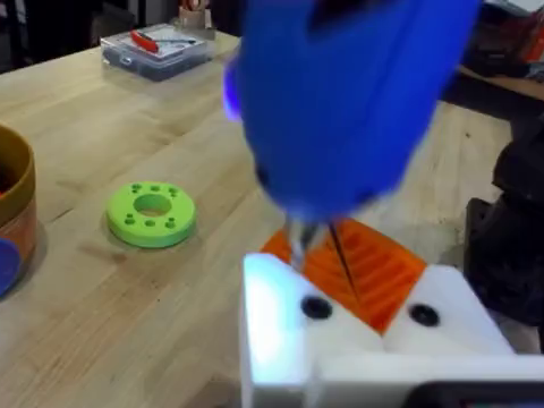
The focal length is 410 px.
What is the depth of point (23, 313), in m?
0.316
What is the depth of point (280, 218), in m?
0.463
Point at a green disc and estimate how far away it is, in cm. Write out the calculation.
Location: (151, 207)
Endpoints: (107, 214), (195, 214)
Size in pixels = 195 - 107 = 88 px
Actual size: about 8.5 cm
Distance = focal length * actual size / size in pixels = 410 * 8.5 / 88 = 39.6 cm
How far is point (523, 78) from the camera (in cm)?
144.8
